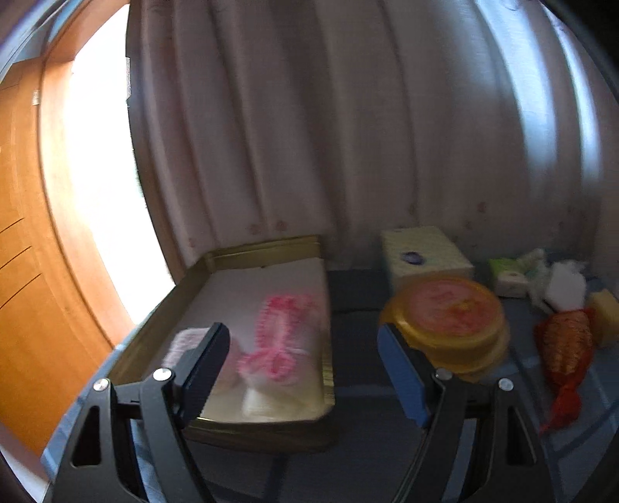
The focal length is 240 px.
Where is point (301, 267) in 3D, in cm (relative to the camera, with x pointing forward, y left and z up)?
(34.2, 0.2, -0.5)

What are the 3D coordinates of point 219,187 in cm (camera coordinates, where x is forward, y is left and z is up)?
(30.2, 11.7, 10.6)

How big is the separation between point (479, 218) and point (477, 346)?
0.245 m

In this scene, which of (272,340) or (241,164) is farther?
(241,164)

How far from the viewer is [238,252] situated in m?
0.363

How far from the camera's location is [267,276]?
1.120 ft

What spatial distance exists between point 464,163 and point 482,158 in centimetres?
3.2

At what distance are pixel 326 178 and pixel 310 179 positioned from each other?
0.071 ft

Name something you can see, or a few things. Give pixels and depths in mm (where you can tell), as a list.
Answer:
- pale fluffy cloth (182, 343): 191 mm
- round gold tin (449, 317): 149 mm
- wooden door (23, 271)
- yellow tissue box (422, 252): 241 mm
- gold tray (271, 246): 355 mm

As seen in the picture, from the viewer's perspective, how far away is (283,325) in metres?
0.171

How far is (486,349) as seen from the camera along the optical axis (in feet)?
0.390

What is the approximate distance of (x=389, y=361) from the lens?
0.095 meters

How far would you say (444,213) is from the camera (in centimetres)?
29.2

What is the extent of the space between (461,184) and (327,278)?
9.33 inches

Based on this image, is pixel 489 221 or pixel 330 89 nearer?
pixel 330 89

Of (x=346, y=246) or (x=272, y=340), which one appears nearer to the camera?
(x=272, y=340)

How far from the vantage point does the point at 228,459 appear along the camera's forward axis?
12.1cm

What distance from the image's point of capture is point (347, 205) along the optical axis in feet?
1.020
